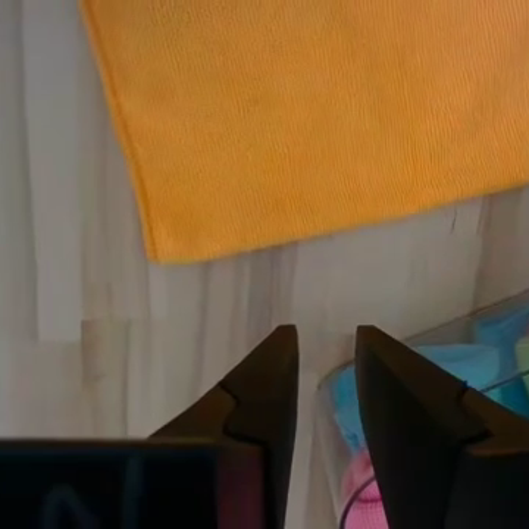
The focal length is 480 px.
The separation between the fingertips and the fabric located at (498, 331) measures 20.0 cm.
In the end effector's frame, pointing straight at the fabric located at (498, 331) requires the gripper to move down.
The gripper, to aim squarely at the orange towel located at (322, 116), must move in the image up.
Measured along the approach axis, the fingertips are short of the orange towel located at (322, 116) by 16.5 cm.
